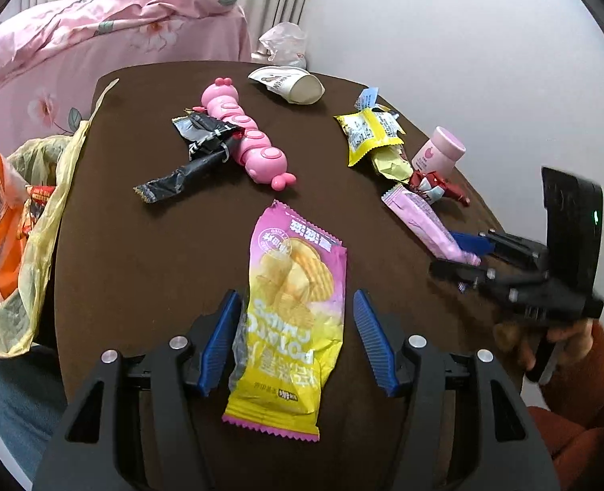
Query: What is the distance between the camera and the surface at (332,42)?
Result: approximately 1202 millimetres
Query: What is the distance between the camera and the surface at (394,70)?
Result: approximately 861 millimetres
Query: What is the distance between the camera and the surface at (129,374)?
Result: approximately 60 millimetres
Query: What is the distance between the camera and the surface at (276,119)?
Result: approximately 246 millimetres
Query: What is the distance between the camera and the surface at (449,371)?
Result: approximately 67 millimetres
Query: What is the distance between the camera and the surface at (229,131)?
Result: approximately 158 millimetres
